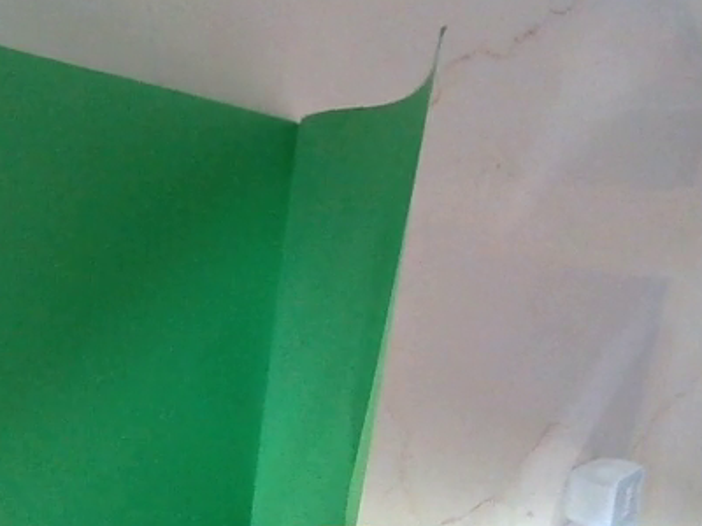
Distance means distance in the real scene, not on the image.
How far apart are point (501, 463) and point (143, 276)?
0.609 feet

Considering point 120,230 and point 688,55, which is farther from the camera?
point 688,55

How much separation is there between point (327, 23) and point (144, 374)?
9.9 cm

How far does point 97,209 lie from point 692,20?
0.355 m

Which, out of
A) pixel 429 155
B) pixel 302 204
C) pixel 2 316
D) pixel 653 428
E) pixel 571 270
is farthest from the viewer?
pixel 653 428

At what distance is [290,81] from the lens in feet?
0.566

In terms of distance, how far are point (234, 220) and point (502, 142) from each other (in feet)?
0.406

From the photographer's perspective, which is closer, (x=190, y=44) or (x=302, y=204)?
(x=190, y=44)

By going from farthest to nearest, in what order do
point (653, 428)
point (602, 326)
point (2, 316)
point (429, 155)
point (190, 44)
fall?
1. point (653, 428)
2. point (602, 326)
3. point (429, 155)
4. point (190, 44)
5. point (2, 316)

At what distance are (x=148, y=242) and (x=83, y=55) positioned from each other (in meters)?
0.039

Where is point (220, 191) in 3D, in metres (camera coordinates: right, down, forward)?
(-0.030, -0.016, 0.159)

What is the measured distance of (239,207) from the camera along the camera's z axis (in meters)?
0.163

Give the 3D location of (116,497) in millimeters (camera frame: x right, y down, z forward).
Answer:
(-51, 51, 146)

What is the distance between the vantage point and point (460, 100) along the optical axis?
227 millimetres

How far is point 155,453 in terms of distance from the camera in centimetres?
15.2

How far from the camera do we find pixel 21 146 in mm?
125

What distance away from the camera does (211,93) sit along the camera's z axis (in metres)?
0.156

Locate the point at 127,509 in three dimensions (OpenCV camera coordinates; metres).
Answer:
(-0.050, 0.055, 0.148)

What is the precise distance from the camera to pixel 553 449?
1.026 feet

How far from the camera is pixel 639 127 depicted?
34.2cm

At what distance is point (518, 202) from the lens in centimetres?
26.2

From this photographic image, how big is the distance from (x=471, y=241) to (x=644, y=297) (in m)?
0.181

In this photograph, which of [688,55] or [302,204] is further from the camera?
[688,55]
